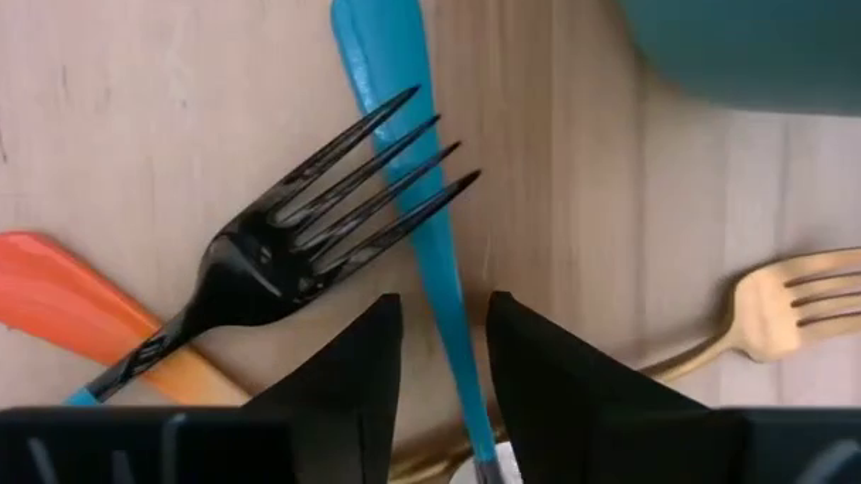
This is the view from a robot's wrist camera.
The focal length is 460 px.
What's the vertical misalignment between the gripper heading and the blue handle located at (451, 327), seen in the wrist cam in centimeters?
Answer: Down 0.3 cm
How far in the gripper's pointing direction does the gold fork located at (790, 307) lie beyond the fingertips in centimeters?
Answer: 0.6 cm
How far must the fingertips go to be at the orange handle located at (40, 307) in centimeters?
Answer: 9.0 cm
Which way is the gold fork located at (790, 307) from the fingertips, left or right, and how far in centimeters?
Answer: Right 8.8 cm
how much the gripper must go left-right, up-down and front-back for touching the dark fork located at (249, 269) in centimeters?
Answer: Left 4.4 cm / up 1.3 cm / back 0.4 cm
